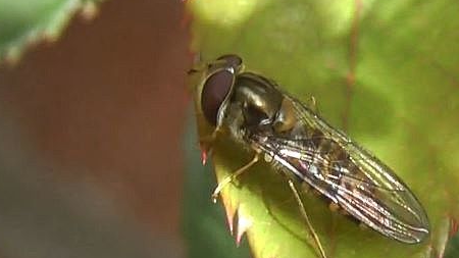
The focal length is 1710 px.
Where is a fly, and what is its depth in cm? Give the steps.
Location: (305, 152)
Edges: (193, 70), (425, 238)
Size in the image = √((425 − 193)² + (238 − 70)²) = 286 px
Actual size ≈ 1.1 cm
Depth = focal length × actual size / size in the image = 1710 × 1.1 / 286 = 6.6 cm
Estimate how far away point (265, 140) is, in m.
0.067
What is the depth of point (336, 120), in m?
0.061
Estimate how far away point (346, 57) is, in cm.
6.0
